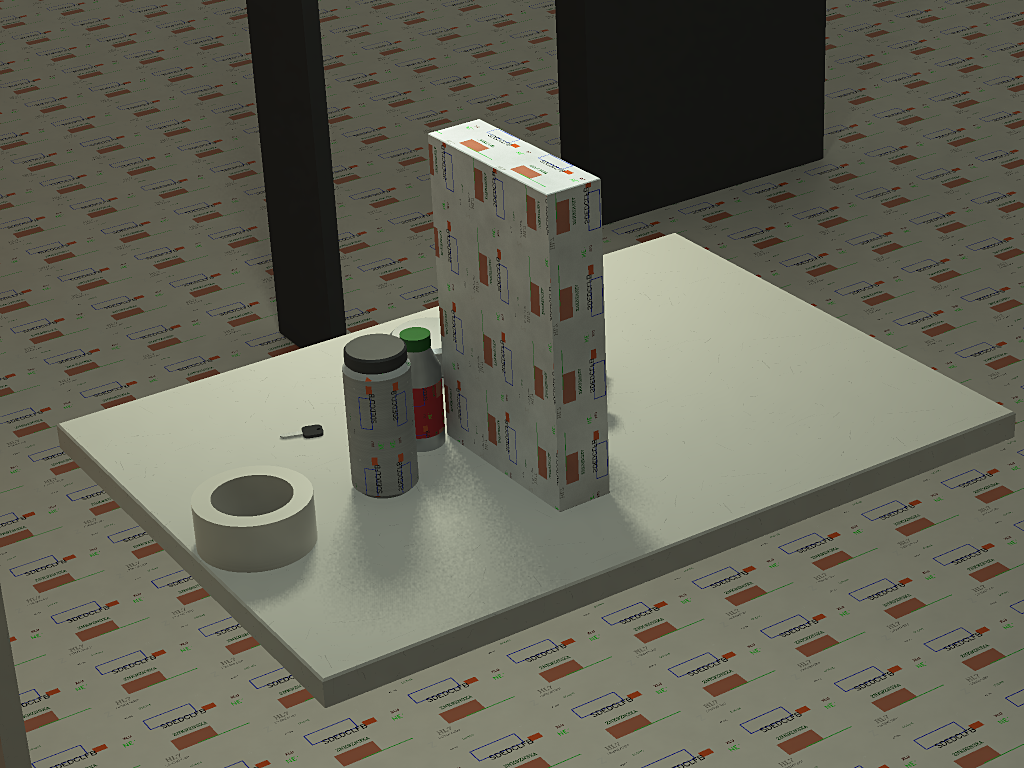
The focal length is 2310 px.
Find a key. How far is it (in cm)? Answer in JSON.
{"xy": [305, 432], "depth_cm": 229.9}
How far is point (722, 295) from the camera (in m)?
2.547
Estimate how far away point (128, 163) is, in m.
5.338
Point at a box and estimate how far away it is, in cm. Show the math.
Location: (522, 310)
Edge pixels: (512, 135), (535, 494)
Span in pixels = sqrt((535 - 512)^2 + (494 - 135)^2) = 360 px
Physical span: about 33.7 cm
Depth = focal length * physical span / span in pixels = 2310 * 33.7 / 360 = 216.2 cm
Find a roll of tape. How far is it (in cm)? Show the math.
Location: (254, 518)
Edge pixels: (194, 525), (314, 513)
Span in pixels = sqrt((314 - 194)^2 + (525 - 513)^2) = 121 px
Physical span: about 10.8 cm
Depth = focal length * physical span / span in pixels = 2310 * 10.8 / 121 = 206.2 cm
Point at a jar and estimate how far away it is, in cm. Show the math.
Location: (380, 415)
Edge pixels: (373, 334), (386, 497)
Span in pixels = sqrt((386 - 373)^2 + (497 - 334)^2) = 164 px
Physical span: about 15.5 cm
Depth = focal length * physical span / span in pixels = 2310 * 15.5 / 164 = 218.3 cm
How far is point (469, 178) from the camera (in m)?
2.101
